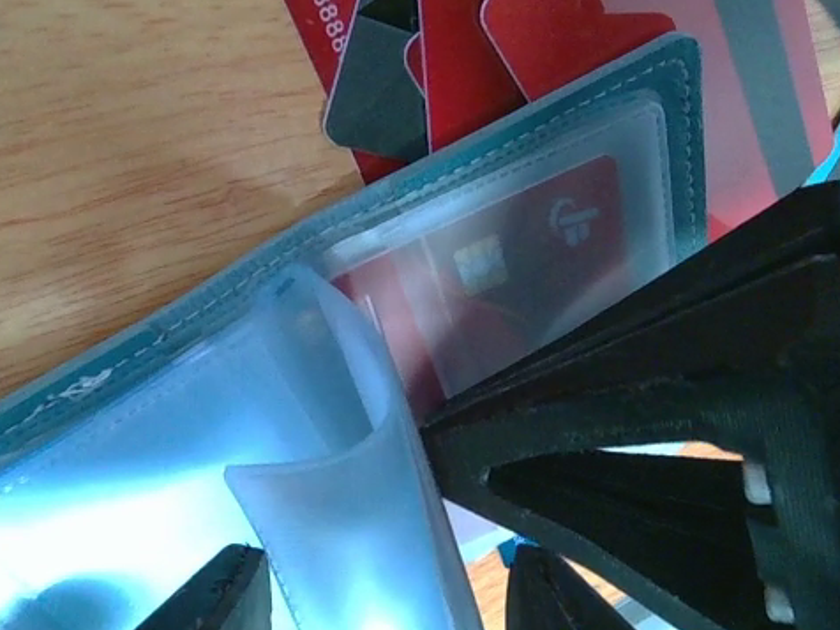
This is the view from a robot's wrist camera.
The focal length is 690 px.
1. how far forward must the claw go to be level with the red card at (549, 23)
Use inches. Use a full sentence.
The fingertips would come level with the red card at (549, 23) after a forward move of 1.9 in.
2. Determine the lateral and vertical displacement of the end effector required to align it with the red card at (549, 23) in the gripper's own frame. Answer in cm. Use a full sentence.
To line the gripper up with the red card at (549, 23) in its own frame, it should move 2.5 cm right and 6.9 cm up.
